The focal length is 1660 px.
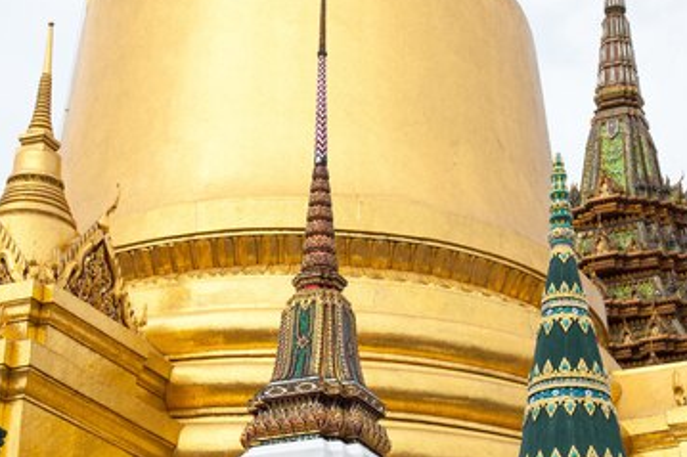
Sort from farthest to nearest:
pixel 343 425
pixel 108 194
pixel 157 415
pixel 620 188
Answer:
pixel 620 188 → pixel 108 194 → pixel 157 415 → pixel 343 425

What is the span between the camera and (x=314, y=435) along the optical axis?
7.66m

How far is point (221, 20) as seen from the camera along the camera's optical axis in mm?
11669

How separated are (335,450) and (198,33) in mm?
4815

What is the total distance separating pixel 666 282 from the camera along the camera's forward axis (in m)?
20.6

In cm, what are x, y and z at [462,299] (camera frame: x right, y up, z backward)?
(76, -45, -1060)

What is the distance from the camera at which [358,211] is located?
10.5 meters

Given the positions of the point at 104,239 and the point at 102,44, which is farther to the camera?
the point at 102,44

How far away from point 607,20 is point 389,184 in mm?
12940

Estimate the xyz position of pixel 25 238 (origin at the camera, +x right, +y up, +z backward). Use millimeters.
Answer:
(-1826, -55, -9528)

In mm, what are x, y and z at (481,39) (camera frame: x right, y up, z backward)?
(1009, 1387, -12220)

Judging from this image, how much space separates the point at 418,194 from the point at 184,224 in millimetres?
1633

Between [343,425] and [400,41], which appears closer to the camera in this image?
[343,425]

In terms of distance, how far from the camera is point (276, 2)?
38.3 feet

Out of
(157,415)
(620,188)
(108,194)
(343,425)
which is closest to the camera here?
(343,425)

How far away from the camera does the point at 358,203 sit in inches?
416

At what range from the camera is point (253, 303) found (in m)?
10.1

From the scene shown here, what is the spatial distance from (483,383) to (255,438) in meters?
2.62

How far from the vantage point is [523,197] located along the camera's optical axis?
1179cm

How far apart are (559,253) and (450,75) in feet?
22.7

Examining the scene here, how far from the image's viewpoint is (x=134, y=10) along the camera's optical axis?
1213 centimetres

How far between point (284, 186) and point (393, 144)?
893 mm
